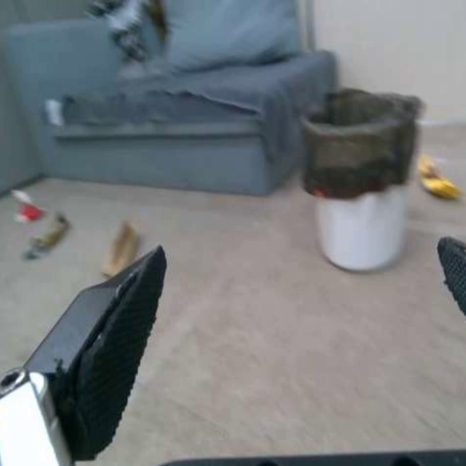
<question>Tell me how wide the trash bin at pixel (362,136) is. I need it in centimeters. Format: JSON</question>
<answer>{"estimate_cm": 21.7}</answer>
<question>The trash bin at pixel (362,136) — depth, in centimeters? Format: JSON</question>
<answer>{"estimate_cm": 61.9}</answer>
